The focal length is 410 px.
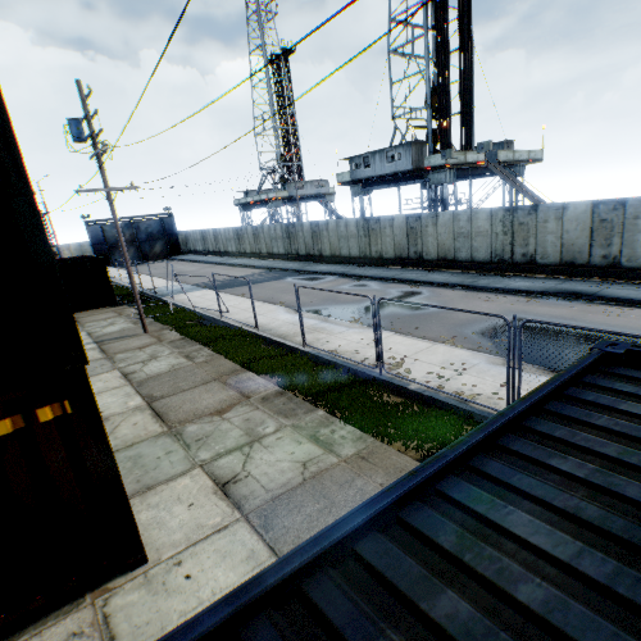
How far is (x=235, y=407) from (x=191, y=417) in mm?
1038

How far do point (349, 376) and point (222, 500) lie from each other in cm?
522

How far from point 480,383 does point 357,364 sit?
3.56 metres

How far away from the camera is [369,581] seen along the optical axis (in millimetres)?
1724

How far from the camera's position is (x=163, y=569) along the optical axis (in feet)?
18.3

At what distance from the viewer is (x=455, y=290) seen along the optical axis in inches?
794

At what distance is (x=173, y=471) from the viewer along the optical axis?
7.85 m

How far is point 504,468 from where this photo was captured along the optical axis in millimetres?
2275

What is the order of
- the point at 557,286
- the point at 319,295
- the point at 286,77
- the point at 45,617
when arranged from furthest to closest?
the point at 286,77, the point at 319,295, the point at 557,286, the point at 45,617

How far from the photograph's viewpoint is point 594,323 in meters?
13.2

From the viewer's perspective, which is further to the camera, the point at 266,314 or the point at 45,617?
the point at 266,314

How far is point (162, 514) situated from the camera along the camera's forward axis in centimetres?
668

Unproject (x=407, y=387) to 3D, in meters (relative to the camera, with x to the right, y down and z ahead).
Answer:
(2.14, 1.67, 9.95)

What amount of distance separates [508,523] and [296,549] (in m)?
1.01

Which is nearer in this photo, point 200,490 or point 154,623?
point 154,623

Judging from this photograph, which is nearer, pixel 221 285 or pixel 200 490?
pixel 200 490

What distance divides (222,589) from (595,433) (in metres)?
4.81

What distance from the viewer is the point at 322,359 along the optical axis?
42.3 feet

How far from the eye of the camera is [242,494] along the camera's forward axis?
22.6 ft

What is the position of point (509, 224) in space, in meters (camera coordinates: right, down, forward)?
(9.73, -4.87, 20.82)

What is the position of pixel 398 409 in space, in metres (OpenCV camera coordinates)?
(1.76, 2.03, 9.12)

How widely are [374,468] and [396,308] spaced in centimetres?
1187

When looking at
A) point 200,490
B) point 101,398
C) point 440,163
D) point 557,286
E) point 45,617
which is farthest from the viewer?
point 440,163
